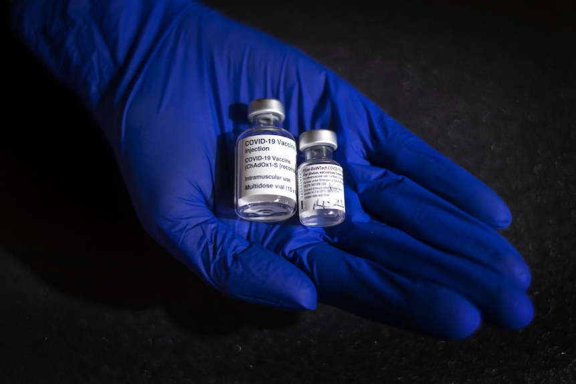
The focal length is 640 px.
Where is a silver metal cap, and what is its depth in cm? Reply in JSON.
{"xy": [266, 108], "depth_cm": 25.2}
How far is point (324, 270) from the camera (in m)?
0.232
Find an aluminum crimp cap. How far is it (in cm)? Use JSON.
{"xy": [318, 139], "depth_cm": 25.1}
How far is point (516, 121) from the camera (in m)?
0.299
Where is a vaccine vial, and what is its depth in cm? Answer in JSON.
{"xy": [265, 165], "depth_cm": 23.3}
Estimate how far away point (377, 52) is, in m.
0.317
